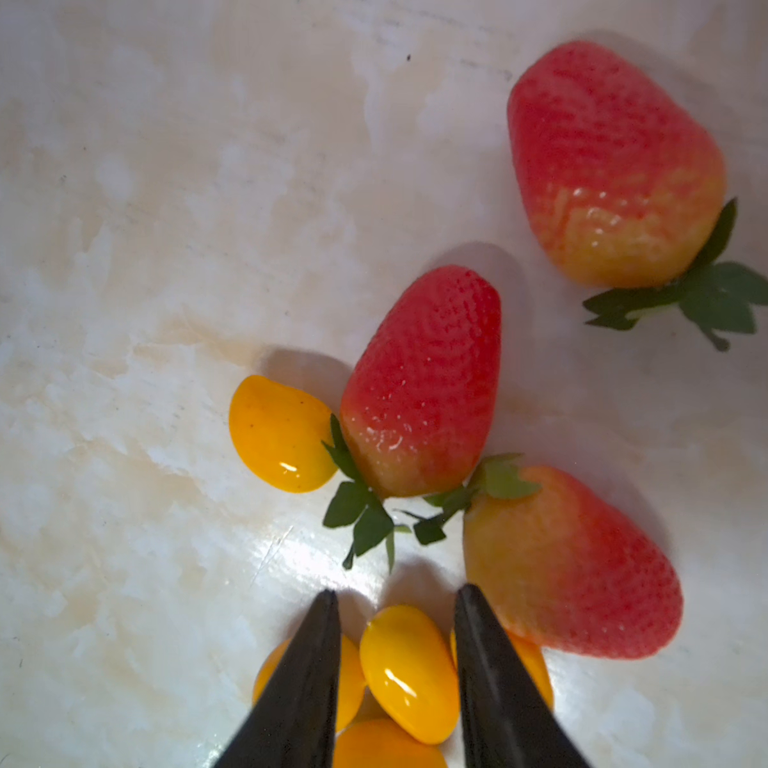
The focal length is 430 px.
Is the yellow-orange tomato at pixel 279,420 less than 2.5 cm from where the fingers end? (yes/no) No
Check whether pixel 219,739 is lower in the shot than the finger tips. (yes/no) Yes
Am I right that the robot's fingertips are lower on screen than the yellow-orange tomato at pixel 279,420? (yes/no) Yes
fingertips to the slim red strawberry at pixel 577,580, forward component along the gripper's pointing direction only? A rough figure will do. 1 cm
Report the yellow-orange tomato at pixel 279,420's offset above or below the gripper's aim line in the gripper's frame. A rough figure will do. Up by 2 cm
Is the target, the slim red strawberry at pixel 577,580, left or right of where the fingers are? Right
